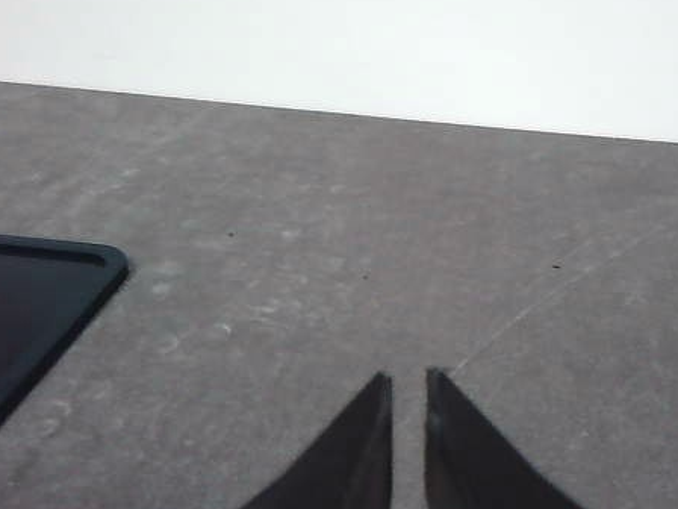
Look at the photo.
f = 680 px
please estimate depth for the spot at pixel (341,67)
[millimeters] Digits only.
704
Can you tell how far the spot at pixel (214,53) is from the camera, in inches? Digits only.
28
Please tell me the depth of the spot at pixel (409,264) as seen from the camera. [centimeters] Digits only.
45
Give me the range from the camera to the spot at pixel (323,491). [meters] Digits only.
0.08
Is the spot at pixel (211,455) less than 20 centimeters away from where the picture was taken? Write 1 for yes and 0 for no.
0
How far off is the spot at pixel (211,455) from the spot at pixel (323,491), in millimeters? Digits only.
234
